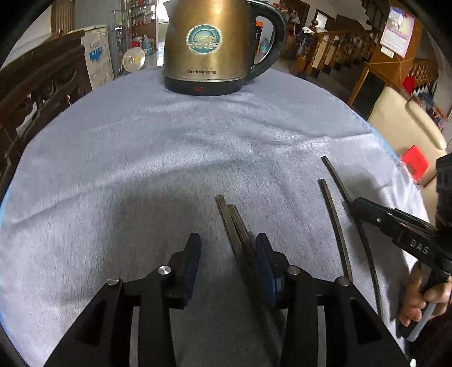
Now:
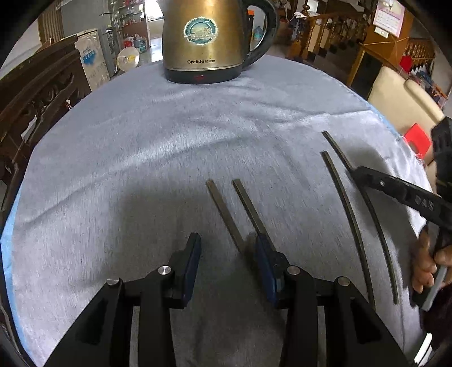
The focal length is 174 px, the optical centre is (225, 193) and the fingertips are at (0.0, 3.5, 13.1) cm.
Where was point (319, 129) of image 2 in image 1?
[319, 154]
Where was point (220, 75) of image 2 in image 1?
[220, 87]
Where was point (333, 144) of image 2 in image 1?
[332, 171]
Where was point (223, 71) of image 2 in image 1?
[224, 84]
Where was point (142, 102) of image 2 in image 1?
[137, 110]
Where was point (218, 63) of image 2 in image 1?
[219, 75]
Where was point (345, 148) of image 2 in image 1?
[343, 176]
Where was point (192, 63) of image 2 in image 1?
[192, 73]
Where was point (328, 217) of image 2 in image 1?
[320, 253]
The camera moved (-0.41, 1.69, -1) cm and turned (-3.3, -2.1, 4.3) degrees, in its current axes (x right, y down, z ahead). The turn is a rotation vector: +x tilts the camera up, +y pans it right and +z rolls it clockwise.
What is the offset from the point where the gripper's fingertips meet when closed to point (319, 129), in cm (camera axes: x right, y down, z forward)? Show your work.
In image 1: (319, 154)
Lens distortion: too large to triangulate
Estimated depth ≈ 20.5 cm
Right of the camera ≈ 13.1 cm
Down from the camera ≈ -9.1 cm
From the fingertips = (right, down, depth) - fingertips = (13.1, -9.1, 20.5) - (0.0, 3.5, 13.1) = (13.1, -12.6, 7.4) cm
Between the fingers? no
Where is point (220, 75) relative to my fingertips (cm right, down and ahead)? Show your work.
In image 1: (220, 87)
Lens distortion: too large to triangulate
Estimated depth ≈ 24.3 cm
Right of the camera ≈ -0.9 cm
Down from the camera ≈ -20.0 cm
From the fingertips = (right, down, depth) - fingertips = (-0.9, -20.0, 24.3) - (0.0, 3.5, 13.1) = (-0.9, -23.5, 11.2) cm
Between the fingers? no
